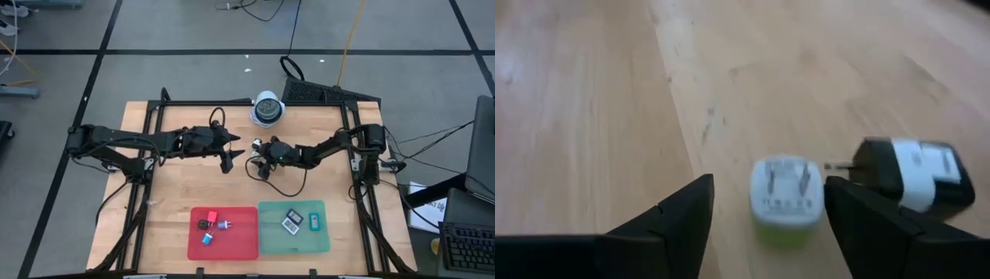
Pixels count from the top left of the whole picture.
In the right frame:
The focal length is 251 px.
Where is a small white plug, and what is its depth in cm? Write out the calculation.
Position in the image: (783, 199)
Opposite edges: (749, 201), (823, 201)
Size in the image = 823 - 749 = 74 px
True size ≈ 2.8 cm
Depth = focal length * true size / size in the image = 251 * 2.8 / 74 = 9.5 cm
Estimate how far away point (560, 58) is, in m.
0.22
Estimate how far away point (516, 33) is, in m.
0.25
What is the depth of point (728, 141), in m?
0.15
